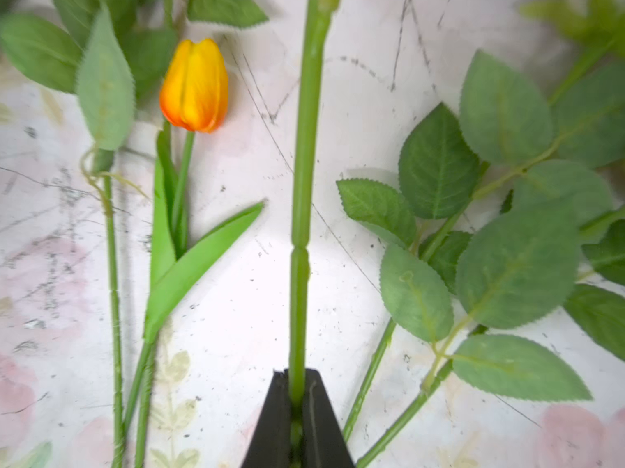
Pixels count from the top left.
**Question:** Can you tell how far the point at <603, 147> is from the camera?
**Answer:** Roughly 15cm

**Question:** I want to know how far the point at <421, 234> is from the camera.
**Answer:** Roughly 16cm

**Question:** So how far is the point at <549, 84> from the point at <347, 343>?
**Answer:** Roughly 18cm

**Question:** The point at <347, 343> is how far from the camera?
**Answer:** Roughly 18cm

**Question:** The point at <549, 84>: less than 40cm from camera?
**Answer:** Yes

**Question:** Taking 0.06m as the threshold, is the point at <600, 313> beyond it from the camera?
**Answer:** Yes

